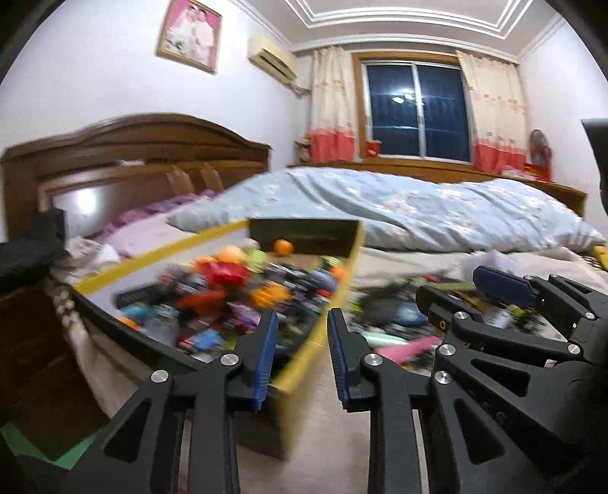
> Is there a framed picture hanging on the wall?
Yes, a framed picture hangs high on the wall.
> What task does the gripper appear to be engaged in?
Sorting or picking up small items
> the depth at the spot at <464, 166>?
About 213.0 centimetres.
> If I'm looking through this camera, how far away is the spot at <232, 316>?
About 19.9 centimetres.
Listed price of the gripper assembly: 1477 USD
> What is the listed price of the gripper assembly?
The listed price of the gripper assembly is 1477 USD.
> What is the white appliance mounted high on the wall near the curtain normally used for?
It is an air conditioner, normally used for cooling the air in a room.
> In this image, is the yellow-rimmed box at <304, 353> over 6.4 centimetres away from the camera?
Yes.
